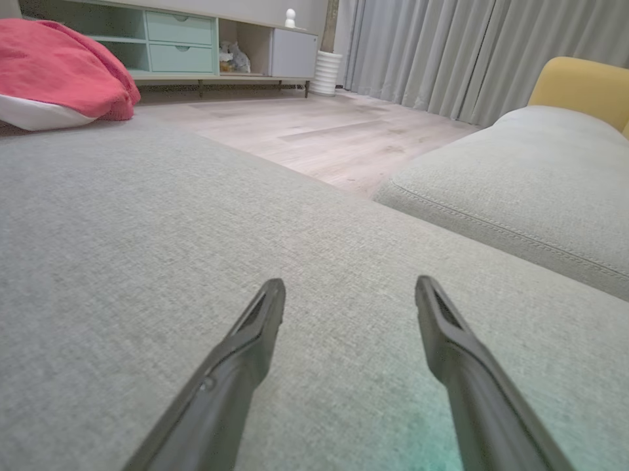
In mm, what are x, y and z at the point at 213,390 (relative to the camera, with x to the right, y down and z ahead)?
(-21, 32, 66)

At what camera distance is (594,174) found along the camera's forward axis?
1.602ft

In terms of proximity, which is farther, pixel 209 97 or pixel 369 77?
pixel 369 77

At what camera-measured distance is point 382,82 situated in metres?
3.52

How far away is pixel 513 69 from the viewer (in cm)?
279.4

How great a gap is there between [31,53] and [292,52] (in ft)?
8.53

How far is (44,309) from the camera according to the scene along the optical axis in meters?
0.12

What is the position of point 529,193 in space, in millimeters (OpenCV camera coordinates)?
(280, -55, 398)

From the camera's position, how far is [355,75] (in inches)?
144.59

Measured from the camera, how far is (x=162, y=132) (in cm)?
35.4

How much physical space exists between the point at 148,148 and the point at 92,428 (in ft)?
0.85

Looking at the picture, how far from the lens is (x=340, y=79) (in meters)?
3.79

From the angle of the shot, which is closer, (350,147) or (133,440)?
(133,440)

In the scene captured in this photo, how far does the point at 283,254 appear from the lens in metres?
0.17

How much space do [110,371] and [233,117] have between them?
6.863ft

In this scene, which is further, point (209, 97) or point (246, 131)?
point (209, 97)

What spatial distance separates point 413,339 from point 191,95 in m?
2.62

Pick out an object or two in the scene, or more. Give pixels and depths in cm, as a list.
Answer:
- garment (23,72): 30.7 cm
